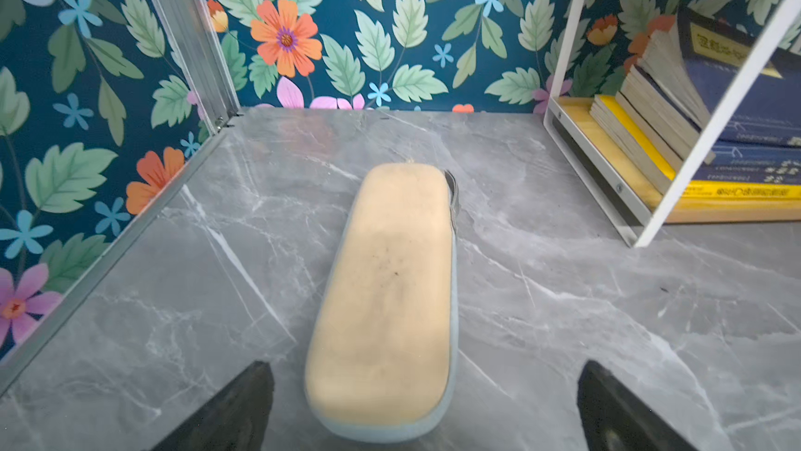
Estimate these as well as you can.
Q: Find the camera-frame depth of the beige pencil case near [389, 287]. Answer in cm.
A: 16.7 centimetres
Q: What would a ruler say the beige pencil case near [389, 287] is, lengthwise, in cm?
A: 17.0 centimetres
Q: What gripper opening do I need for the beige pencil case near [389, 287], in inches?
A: 2.9 inches
